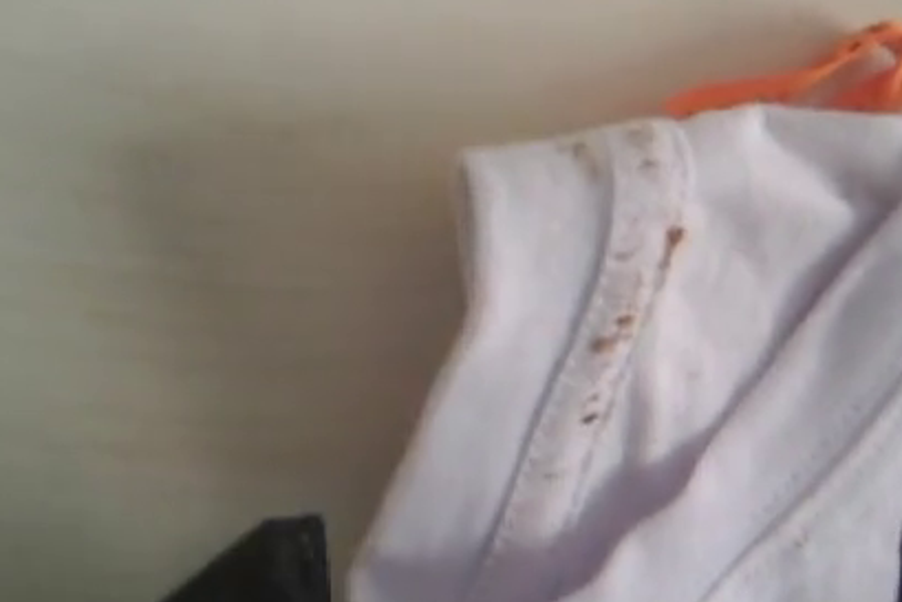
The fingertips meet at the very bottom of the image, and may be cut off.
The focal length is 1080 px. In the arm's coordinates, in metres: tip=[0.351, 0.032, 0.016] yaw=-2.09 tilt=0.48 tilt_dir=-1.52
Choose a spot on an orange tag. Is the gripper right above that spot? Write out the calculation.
Orange tag: pixel (894, 87)
Spot straight below the gripper: (551, 538)
Gap right in the image ~ 0.054 m
Gap up in the image ~ 0.059 m
Image right, in the arm's axes = (cos(yaw), sin(yaw)) = (cos(-2.09), sin(-2.09)) = (-0.496, -0.868)
Image up, in the arm's axes = (-sin(yaw), cos(yaw)) = (0.868, -0.496)
Move = gap right * image right + gap up * image up = 0.054 * (-0.496, -0.868) + 0.059 * (0.868, -0.496) = (0.024, -0.076) m
Goal = tip + move = (0.351, 0.032) + (0.024, -0.076) = (0.375, -0.044) m
Length of the move = sqrt(0.024**2 + (-0.076)**2) = 0.080 m
Lined up (within 0.02 m)? 0.080 >= 0.02, so no
